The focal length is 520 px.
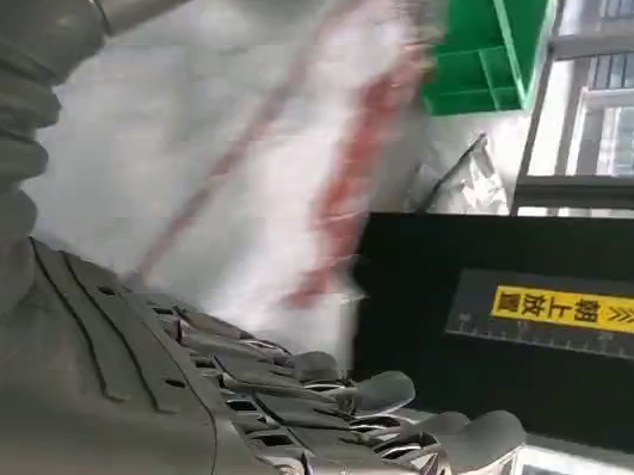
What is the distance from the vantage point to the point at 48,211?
0.226 m

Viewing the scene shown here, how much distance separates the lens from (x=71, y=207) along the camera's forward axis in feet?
0.762

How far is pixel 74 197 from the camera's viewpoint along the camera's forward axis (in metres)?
0.233

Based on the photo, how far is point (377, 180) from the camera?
16.54 inches

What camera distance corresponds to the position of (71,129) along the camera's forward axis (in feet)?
0.764

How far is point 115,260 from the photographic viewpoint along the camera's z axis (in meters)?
0.245

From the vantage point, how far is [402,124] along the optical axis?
457 mm

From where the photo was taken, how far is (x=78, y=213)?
0.234 metres

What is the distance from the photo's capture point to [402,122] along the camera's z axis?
458 millimetres
